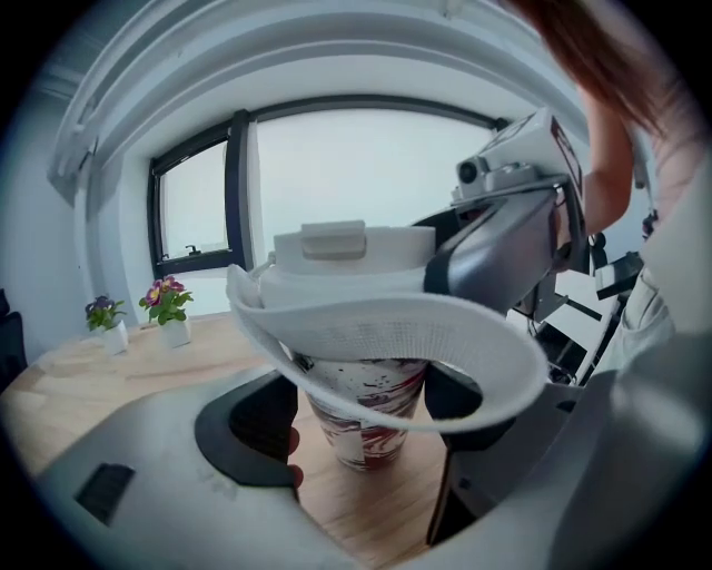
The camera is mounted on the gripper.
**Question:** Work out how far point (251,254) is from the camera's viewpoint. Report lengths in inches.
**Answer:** About 35.4 inches.

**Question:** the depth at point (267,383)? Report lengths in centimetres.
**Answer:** 6.8 centimetres from the camera.

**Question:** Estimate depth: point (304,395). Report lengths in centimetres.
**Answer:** Maybe 19.0 centimetres.

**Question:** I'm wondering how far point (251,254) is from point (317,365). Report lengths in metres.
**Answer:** Somewhere around 1.053 metres.

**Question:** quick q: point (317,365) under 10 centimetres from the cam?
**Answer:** Yep.

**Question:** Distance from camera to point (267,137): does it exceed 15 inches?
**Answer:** Yep.

